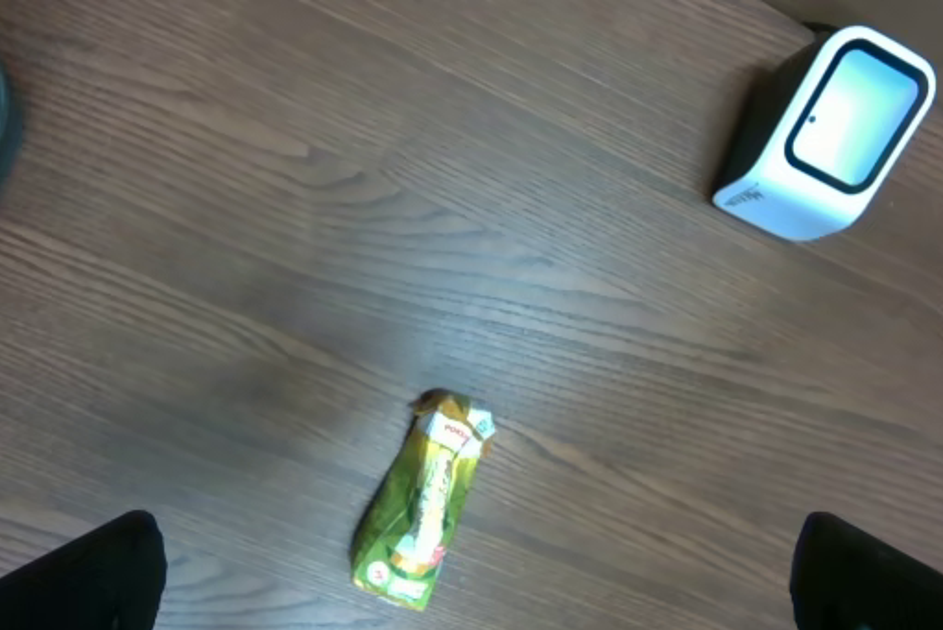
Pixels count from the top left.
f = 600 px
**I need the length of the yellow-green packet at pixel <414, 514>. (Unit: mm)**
136 mm

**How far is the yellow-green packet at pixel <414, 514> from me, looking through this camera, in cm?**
38.0 cm

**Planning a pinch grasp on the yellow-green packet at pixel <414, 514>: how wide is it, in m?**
0.055 m

